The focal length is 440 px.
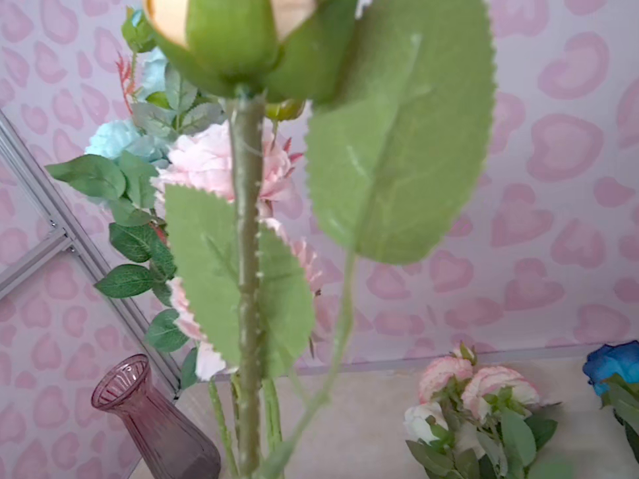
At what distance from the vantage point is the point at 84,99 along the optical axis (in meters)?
0.677

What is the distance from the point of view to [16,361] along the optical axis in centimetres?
69.6

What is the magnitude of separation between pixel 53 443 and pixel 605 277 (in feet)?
2.883

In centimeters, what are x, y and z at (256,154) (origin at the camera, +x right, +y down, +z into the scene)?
(-1.3, -1.5, 8.3)

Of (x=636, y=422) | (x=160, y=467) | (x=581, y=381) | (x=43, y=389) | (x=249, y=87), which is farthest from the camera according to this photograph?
(x=43, y=389)

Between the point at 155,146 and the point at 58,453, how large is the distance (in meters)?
0.707

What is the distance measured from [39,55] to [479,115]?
2.601ft

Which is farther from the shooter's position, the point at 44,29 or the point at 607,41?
the point at 44,29

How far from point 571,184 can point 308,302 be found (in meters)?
0.538

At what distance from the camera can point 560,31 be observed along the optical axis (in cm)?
48.1

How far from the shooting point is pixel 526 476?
463mm

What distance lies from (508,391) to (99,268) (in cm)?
73.6

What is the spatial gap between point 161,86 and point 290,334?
0.875ft

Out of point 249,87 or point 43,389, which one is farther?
point 43,389

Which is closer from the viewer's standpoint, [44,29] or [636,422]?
[636,422]

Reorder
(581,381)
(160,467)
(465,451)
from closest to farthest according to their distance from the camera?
(465,451) → (581,381) → (160,467)

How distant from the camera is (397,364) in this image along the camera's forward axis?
72.5 centimetres

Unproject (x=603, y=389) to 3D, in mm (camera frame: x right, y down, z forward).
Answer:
(289, 148, 513)

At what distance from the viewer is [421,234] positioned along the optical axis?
3.30 inches

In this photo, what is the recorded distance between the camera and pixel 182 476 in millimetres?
628

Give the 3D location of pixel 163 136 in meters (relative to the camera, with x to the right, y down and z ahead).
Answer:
(-0.110, -0.067, 0.297)

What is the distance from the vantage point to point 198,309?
92 millimetres

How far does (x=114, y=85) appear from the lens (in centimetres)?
65.1
